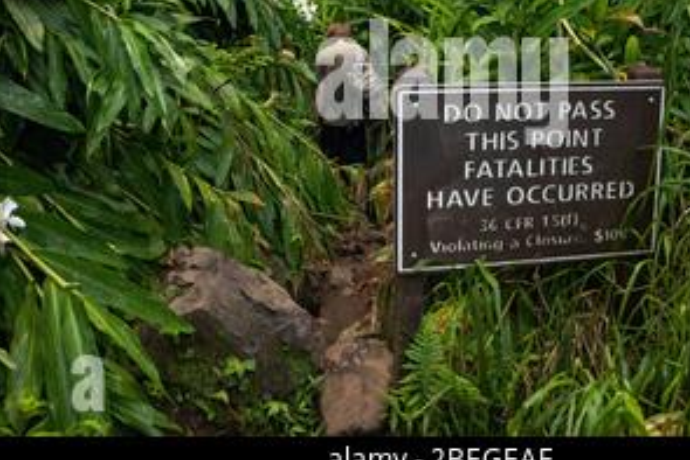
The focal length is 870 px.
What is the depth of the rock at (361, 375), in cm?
209.6
